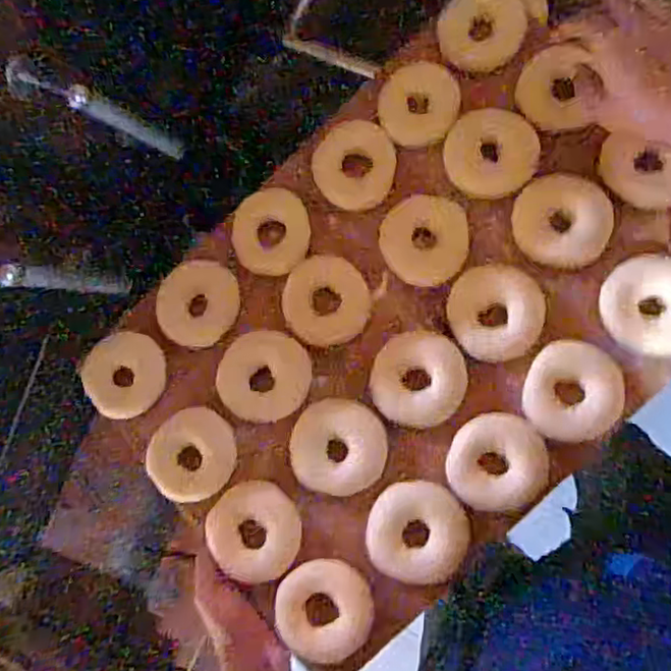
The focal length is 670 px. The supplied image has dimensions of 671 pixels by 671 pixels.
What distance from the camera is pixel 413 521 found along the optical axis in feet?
2.05

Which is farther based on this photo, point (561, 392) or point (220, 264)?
point (220, 264)

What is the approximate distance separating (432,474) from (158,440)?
277mm

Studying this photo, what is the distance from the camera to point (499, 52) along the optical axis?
69.3 centimetres

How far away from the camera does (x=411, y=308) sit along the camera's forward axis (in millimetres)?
668

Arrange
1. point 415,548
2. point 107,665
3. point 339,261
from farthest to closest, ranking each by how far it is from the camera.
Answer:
point 107,665 → point 339,261 → point 415,548

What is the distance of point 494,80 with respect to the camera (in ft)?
2.26

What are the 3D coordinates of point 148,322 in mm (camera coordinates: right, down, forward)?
(-195, -14, 697)

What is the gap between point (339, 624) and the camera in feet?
2.05

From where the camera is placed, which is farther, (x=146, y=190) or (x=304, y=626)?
(x=146, y=190)

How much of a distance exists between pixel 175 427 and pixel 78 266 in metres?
0.19

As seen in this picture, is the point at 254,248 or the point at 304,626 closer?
the point at 304,626

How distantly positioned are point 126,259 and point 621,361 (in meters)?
0.49

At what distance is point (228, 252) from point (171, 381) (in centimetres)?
14.9

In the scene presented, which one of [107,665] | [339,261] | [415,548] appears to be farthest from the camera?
[107,665]

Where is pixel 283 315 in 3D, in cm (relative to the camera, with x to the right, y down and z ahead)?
(-5.3, -2.1, 69.0)

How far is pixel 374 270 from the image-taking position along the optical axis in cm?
67.9

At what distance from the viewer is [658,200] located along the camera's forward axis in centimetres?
64.0

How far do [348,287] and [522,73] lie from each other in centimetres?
27.8

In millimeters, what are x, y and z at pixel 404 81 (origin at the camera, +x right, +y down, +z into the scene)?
(73, -269, 714)

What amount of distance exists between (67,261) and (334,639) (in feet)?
1.44

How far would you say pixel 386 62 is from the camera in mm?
727

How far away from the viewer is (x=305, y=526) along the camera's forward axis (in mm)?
647
